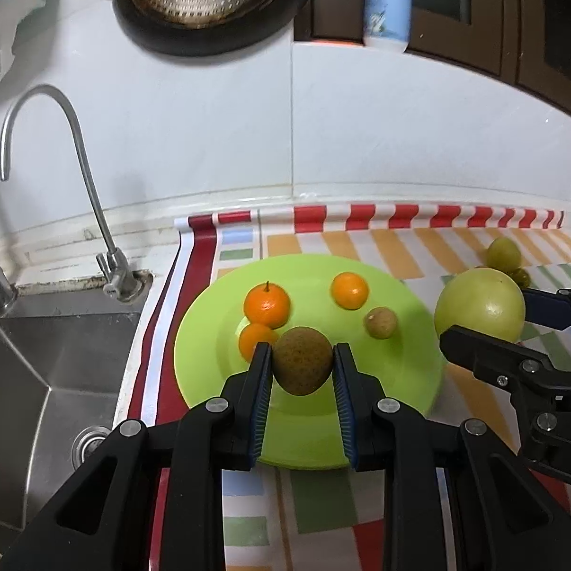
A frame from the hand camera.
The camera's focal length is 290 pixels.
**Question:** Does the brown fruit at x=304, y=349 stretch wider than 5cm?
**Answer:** No.

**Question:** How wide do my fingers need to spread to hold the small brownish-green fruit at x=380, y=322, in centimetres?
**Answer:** 2.9cm.

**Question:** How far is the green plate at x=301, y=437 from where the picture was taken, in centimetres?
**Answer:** 16.8cm.

